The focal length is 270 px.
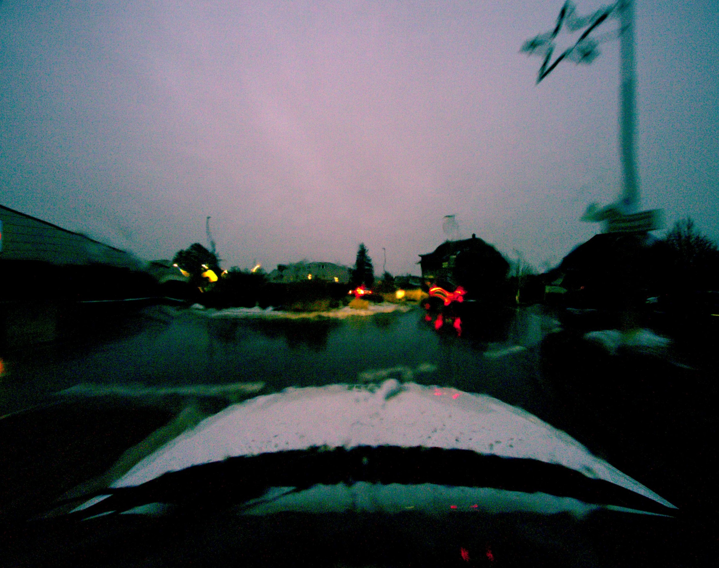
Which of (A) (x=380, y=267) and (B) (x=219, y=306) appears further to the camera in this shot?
(A) (x=380, y=267)

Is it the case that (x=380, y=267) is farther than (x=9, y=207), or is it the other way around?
(x=380, y=267)

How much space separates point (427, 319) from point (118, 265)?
109 feet

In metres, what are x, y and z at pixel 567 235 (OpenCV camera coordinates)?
(3.59, -0.83, 4.76)

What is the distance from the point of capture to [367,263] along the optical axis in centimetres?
7754

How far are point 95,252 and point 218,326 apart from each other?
872 inches

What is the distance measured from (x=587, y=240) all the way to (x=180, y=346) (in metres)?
8.64

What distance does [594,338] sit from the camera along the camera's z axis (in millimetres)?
4770

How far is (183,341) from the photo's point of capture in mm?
6758

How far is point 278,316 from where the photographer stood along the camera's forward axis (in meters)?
11.1

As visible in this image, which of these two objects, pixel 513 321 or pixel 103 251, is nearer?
pixel 513 321

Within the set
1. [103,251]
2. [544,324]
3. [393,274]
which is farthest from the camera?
[393,274]

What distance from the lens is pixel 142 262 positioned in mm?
28869

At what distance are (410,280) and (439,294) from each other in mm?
28543

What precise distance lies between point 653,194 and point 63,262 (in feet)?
120

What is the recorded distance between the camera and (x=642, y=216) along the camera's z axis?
4231mm

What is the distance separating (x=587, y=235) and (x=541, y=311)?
51.3 ft

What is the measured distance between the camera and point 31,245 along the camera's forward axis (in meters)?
22.2

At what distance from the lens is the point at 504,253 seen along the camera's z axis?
32.2 m

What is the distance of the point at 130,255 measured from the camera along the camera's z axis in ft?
91.6

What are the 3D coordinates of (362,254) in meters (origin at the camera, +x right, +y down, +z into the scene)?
(-0.72, -8.15, 79.52)

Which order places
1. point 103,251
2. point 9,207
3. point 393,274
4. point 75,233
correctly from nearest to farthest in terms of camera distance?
1. point 9,207
2. point 75,233
3. point 103,251
4. point 393,274

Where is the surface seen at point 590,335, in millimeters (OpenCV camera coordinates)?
(4032, 934, 4790)
